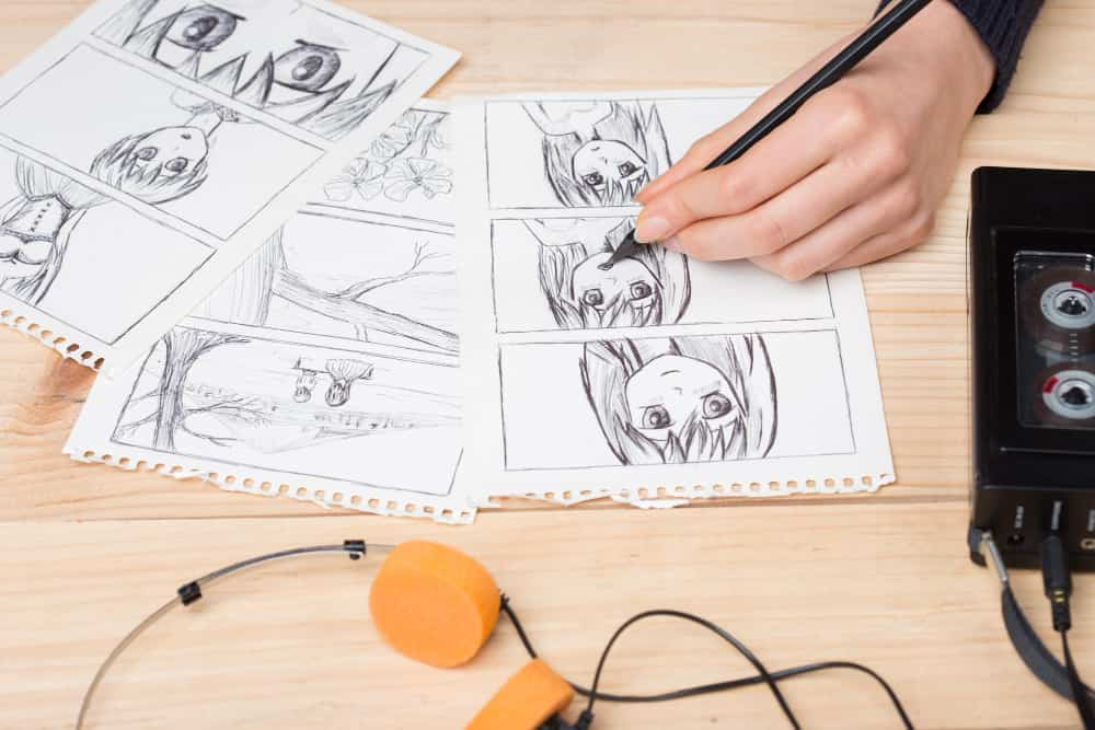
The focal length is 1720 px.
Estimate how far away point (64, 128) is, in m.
0.705
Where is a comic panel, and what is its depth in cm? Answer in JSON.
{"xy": [673, 400], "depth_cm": 62.1}
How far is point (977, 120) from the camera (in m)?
0.708
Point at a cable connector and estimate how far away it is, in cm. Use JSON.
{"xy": [1057, 580], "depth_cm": 56.4}
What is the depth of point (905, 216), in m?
0.655
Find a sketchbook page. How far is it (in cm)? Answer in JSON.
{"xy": [641, 323], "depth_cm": 64.2}
